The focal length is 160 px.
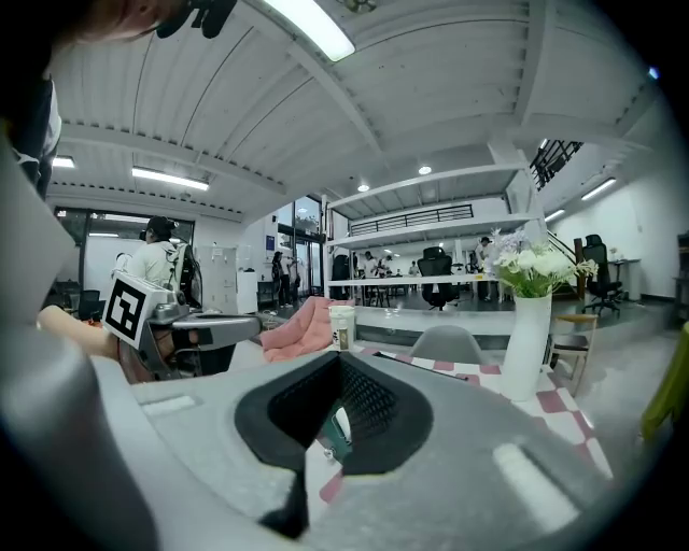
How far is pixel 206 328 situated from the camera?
5.67 inches

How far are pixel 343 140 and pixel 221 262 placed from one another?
344.8cm

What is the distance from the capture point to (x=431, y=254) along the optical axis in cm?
212.4

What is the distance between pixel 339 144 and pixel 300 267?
381.4cm

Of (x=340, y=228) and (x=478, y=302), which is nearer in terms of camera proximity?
(x=478, y=302)

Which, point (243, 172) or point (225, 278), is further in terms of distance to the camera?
point (225, 278)

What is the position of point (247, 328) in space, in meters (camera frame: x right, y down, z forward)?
(-0.113, 0.068, 0.175)

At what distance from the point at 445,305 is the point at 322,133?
2830mm

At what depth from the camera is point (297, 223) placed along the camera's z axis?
17.226 ft

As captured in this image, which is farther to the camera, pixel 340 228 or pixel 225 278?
pixel 340 228

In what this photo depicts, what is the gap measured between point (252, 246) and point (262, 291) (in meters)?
1.25

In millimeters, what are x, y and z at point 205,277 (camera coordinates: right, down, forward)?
(-2917, 100, 2905)

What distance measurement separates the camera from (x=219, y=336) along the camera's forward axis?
0.501 ft

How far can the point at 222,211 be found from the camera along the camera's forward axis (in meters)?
3.40

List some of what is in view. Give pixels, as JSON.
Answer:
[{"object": "green box", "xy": [336, 433]}]

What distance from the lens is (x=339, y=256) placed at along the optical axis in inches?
102.75

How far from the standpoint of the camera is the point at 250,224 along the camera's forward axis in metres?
3.97

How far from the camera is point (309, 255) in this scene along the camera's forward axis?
5.42 meters
